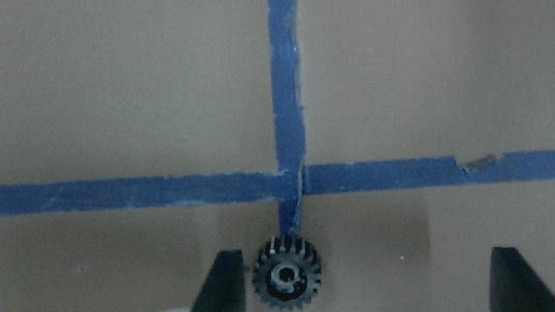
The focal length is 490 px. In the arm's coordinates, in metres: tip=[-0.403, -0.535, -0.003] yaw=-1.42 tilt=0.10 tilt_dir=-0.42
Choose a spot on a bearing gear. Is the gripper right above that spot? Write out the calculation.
Bearing gear: at (288, 270)
Spot straight below the gripper: (363, 261)
Offset right in the picture: about -0.025 m
Offset up in the picture: about 0.001 m
Picture right, in the arm's axes = (cos(yaw), sin(yaw)) = (cos(-1.42), sin(-1.42)) = (0.150, -0.989)
Picture up, in the arm's axes = (-sin(yaw), cos(yaw)) = (0.989, 0.150)
Move = offset right * picture right + offset up * picture up = -0.025 * (0.150, -0.989) + 0.001 * (0.989, 0.150) = (-0.003, 0.025) m
Goal = tip + move = (-0.403, -0.535) + (-0.003, 0.025) = (-0.406, -0.510) m
Distance to move = sqrt((-0.003)^2 + 0.025^2) = 0.025 m
Lined up (within 0.02 m)? 0.025 >= 0.02, so no
